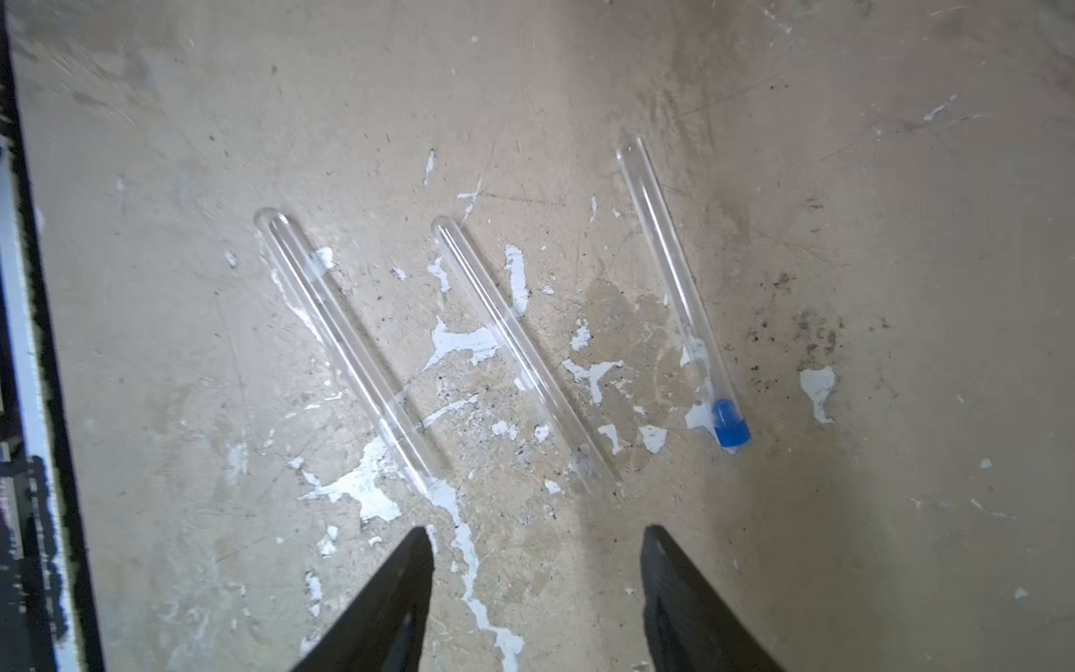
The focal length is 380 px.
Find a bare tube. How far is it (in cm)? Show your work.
Pixel: (539, 383)
Opposite edges: (436, 219), (610, 493)
Size in the image = √((610 - 436)² + (493 - 219)²) = 325 px
Physical size ≈ 16.1 cm
Depth = focal length × physical size / size in the image = 380 × 16.1 / 325 = 18.8 cm
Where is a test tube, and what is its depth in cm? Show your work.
Pixel: (718, 395)
Opposite edges: (625, 142), (737, 449)
Size in the image = √((737 - 625)² + (449 - 142)²) = 327 px
Physical size ≈ 16.1 cm
Depth = focal length × physical size / size in the image = 380 × 16.1 / 327 = 18.7 cm
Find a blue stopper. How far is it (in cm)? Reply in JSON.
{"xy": [733, 432], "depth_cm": 19.0}
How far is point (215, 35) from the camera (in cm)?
19.0
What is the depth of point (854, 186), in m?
0.216
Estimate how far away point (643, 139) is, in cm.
20.6
